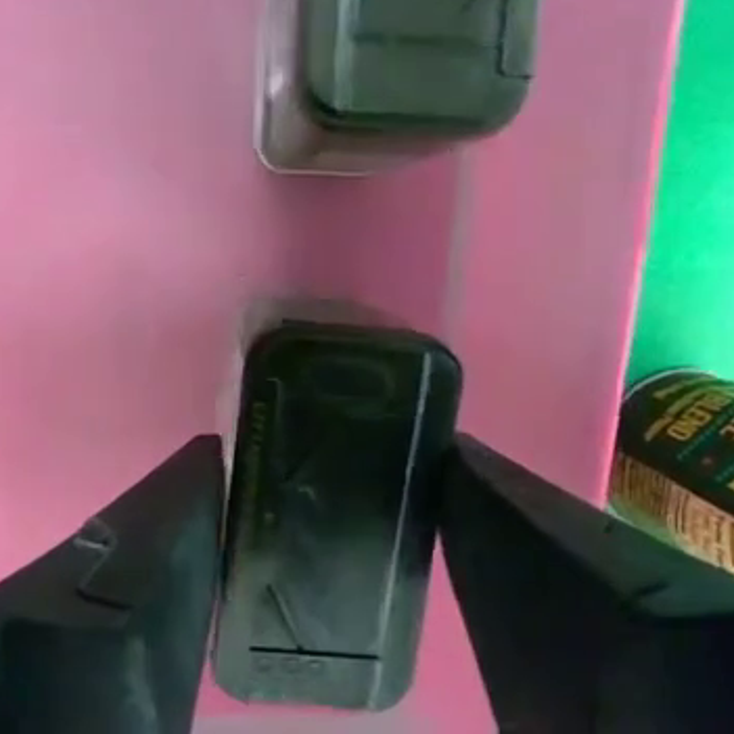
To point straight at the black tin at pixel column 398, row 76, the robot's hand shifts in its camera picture up.
